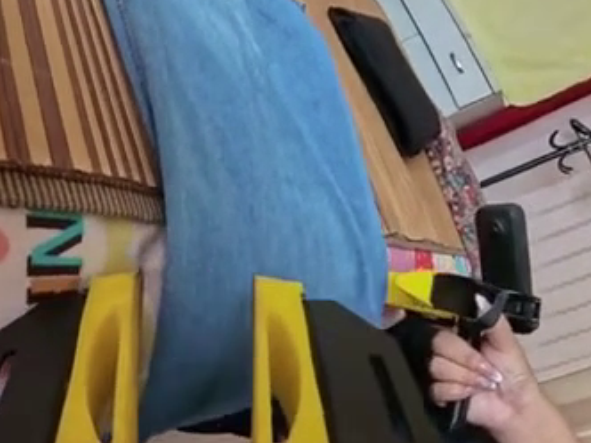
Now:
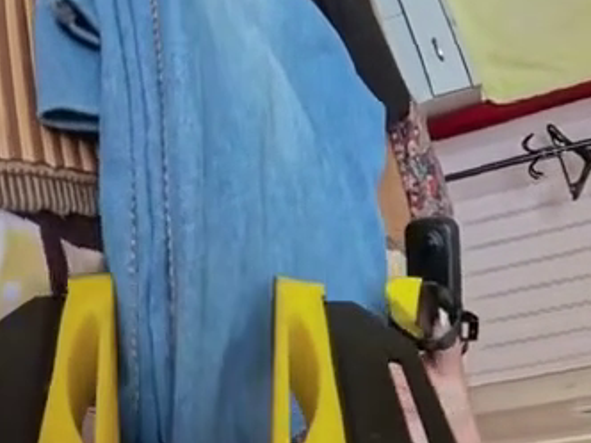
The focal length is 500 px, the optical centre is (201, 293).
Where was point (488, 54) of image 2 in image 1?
[504, 59]
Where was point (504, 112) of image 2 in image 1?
[527, 114]
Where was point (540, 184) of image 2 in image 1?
[571, 178]
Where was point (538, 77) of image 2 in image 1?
[554, 75]
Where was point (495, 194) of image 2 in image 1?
[530, 194]
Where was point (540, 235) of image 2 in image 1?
[578, 228]
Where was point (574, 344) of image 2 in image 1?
out of view
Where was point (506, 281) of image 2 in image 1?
[552, 277]
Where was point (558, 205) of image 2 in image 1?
out of view
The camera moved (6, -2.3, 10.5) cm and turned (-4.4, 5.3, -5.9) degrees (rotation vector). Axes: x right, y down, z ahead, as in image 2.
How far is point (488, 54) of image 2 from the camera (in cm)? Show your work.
In image 1: (504, 59)
Lens distortion: too large to triangulate
Depth ≈ 187.4 cm
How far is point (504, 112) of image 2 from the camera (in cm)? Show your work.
In image 1: (527, 114)
Lens distortion: too large to triangulate
Depth ≈ 202.1 cm
